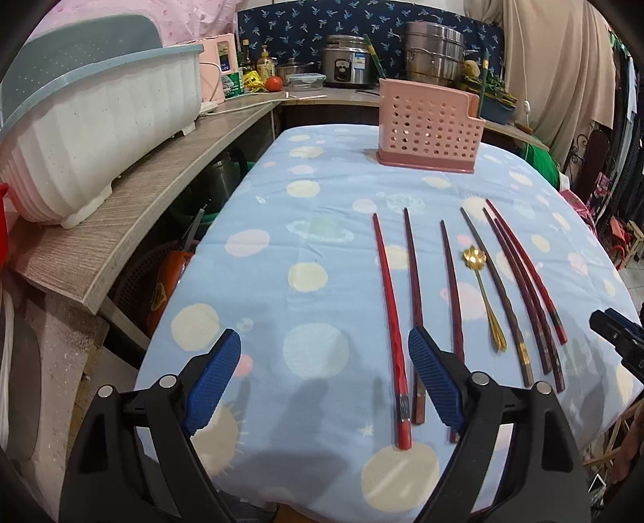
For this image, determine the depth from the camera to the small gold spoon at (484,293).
20.0 centimetres.
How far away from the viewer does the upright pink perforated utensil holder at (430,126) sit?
32.6 centimetres.
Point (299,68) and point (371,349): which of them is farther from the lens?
Point (299,68).
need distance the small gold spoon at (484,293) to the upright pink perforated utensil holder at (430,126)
27.5 centimetres.
